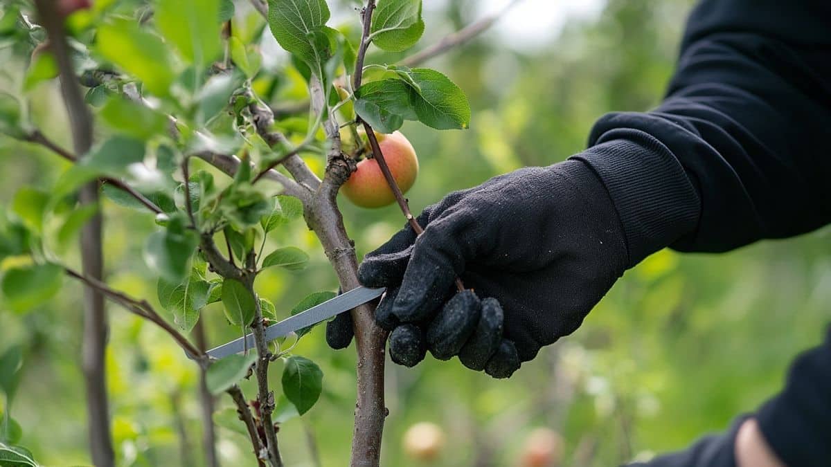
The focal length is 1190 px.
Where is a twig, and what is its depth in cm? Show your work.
Position in the image: (375, 140)
Edge pixels: (368, 0), (460, 289)
Span in the image = √((460 - 368)² + (289 - 0)²) = 303 px
Physical span ≈ 17.7 cm
Depth = focal length · physical span / span in the image = 1190 · 17.7 / 303 = 69.5 cm
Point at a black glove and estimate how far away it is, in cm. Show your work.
Position in the image: (500, 263)
Edge pixels: (341, 342), (615, 213)
Span in the image = √((615 - 341)² + (342 - 213)²) = 303 px
Physical span ≈ 18.3 cm
Depth = focal length · physical span / span in the image = 1190 · 18.3 / 303 = 71.9 cm
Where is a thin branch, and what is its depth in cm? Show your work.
Position in the image: (262, 371)
Edge pixels: (249, 254), (274, 465)
Span in the image = √((274 - 249)² + (465 - 254)²) = 212 px
Physical span ≈ 11.6 cm
Depth = focal length · physical span / span in the image = 1190 · 11.6 / 212 = 65.1 cm
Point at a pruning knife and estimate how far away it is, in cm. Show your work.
Position in the image: (300, 320)
Edge pixels: (191, 358), (386, 288)
Span in the image = √((386 - 191)² + (358 - 288)²) = 207 px
Physical span ≈ 11.7 cm
Depth = focal length · physical span / span in the image = 1190 · 11.7 / 207 = 67.3 cm
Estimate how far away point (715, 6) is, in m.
0.975
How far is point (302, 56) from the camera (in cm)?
67.0
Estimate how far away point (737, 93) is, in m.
0.890
